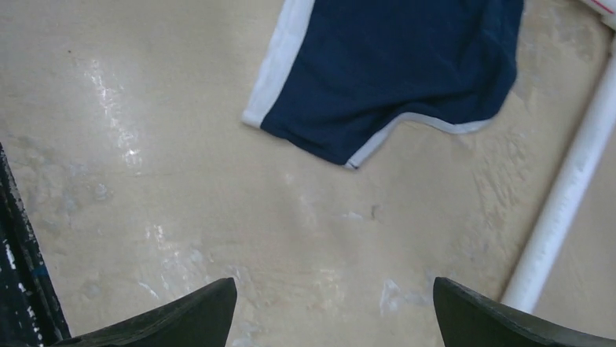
Q: How far are the gripper fingertips from the underwear at pixel (375, 63), in cm? Leave out the unit.
A: 21.2
